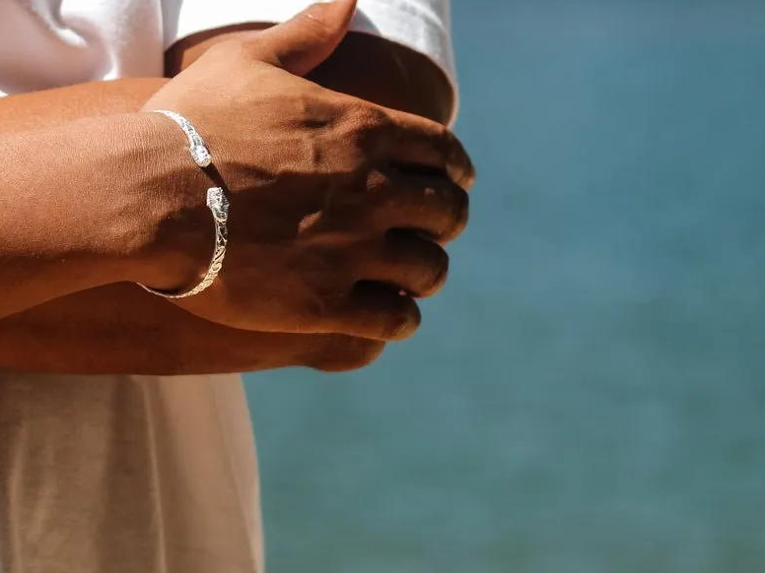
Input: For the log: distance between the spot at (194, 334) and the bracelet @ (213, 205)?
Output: 7.4 centimeters or so.
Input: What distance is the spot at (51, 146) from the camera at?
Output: Looks like 77.6 centimeters.
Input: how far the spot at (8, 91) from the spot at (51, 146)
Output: Somewhere around 8.2 centimeters.
